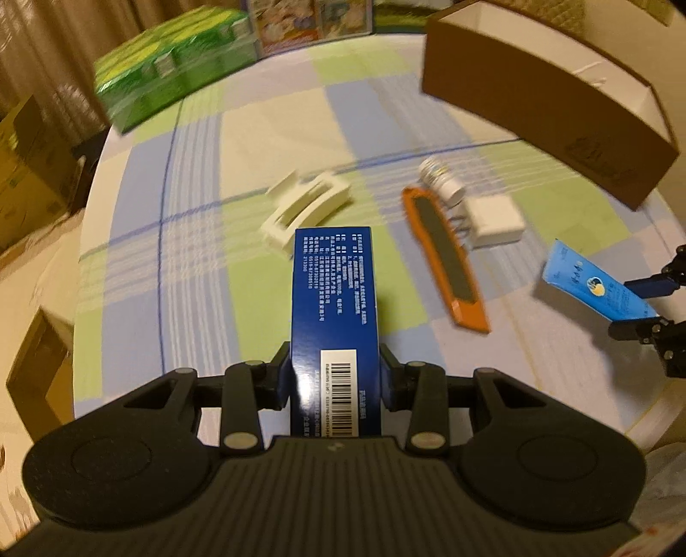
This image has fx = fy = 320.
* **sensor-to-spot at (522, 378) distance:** 20.3 cm
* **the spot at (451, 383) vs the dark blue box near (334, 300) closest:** The spot at (451, 383)
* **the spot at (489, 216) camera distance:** 24.5 cm
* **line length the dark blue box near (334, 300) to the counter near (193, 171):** 28.0 cm
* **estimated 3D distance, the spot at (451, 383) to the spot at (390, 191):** 23.3 cm
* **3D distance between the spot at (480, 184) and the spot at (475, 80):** 14.0 cm
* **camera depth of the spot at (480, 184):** 29.6 cm
